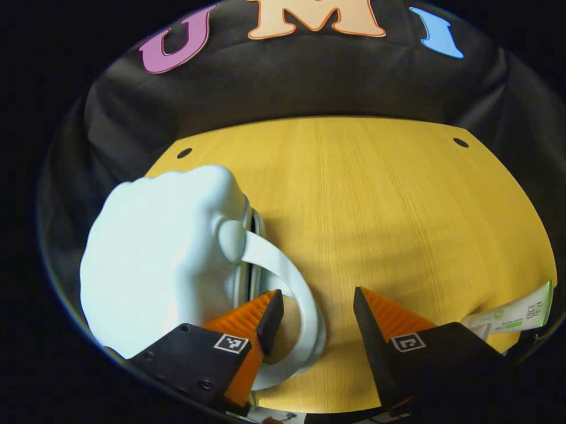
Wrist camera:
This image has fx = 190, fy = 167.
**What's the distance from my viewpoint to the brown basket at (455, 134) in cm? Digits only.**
brown basket not found

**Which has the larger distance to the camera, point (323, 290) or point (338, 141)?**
point (338, 141)

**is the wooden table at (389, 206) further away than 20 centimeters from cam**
yes

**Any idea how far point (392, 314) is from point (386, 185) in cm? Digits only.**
27.4

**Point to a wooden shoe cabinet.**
not visible

